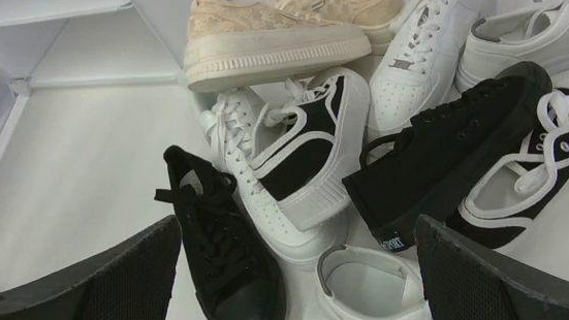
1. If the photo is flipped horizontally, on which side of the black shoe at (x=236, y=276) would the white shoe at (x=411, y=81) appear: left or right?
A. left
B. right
A
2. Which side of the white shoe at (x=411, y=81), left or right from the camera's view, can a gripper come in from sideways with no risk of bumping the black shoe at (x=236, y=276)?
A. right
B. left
A
